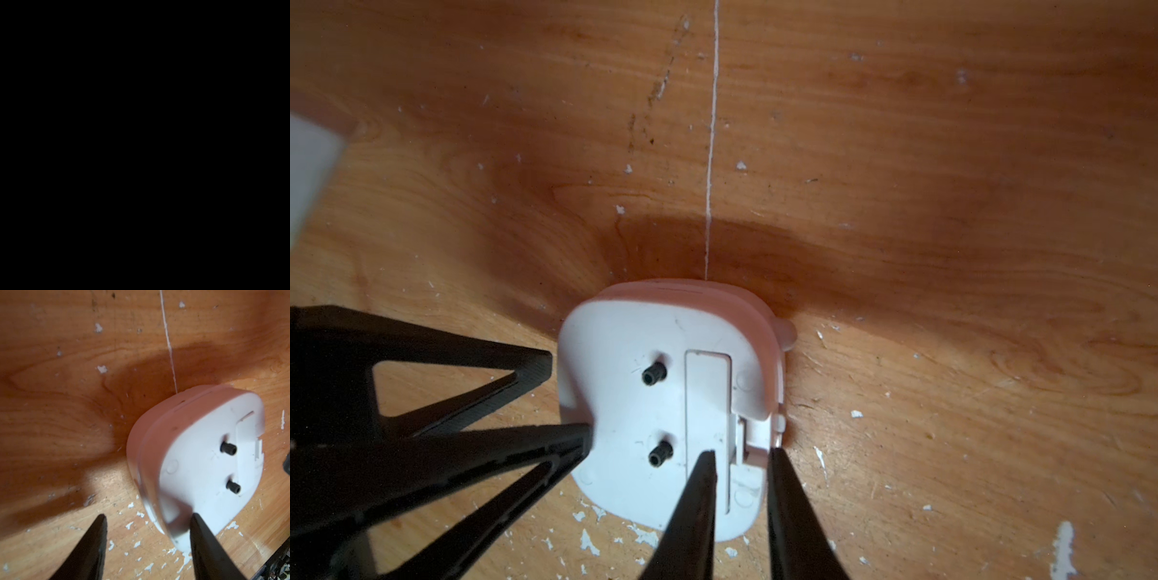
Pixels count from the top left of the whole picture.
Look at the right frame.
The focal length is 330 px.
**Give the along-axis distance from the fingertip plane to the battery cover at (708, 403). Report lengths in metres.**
0.026 m

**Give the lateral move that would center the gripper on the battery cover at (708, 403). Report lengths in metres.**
left: 0.014 m

